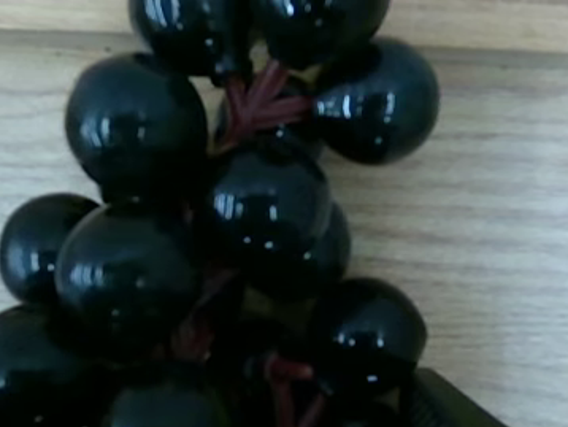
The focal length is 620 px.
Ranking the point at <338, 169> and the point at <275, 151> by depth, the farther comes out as the point at <338, 169>.
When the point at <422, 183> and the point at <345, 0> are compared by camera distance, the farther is the point at <422, 183>.
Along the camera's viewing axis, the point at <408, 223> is 12.5 cm out.
